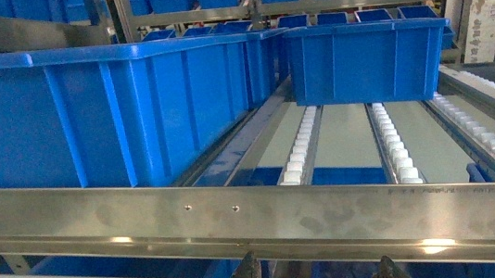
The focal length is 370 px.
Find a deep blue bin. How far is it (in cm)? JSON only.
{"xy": [395, 69], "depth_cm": 80.0}
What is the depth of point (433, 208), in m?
0.39
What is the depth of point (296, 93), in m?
0.85
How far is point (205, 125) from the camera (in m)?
0.58
